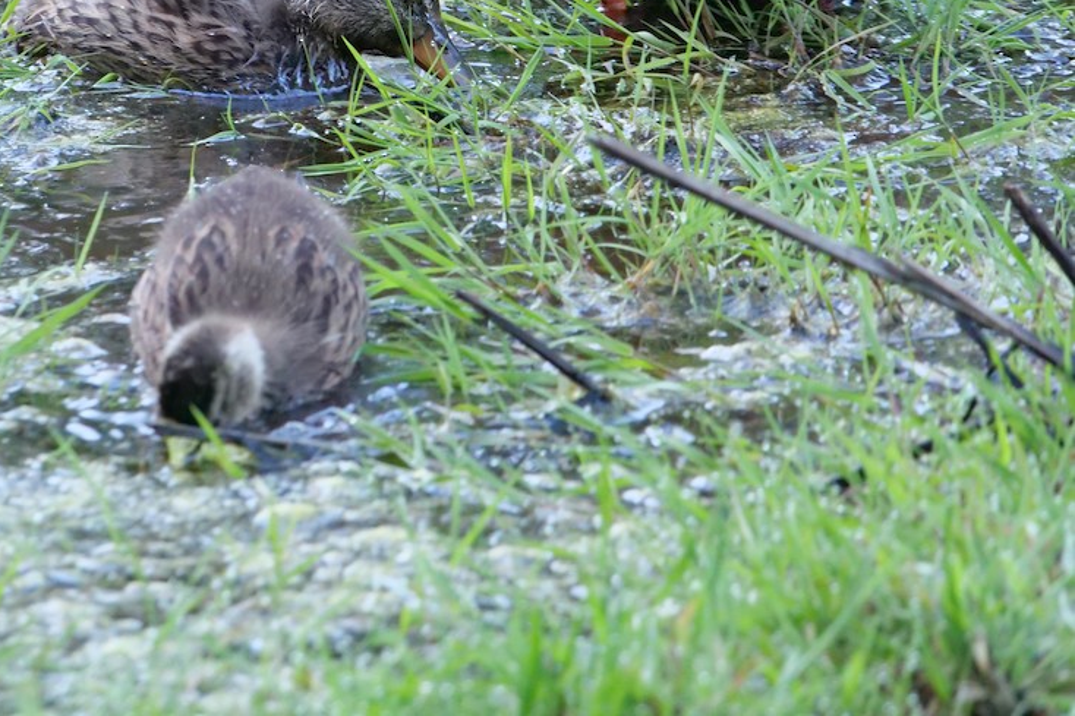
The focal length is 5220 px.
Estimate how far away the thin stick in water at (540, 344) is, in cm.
768.0
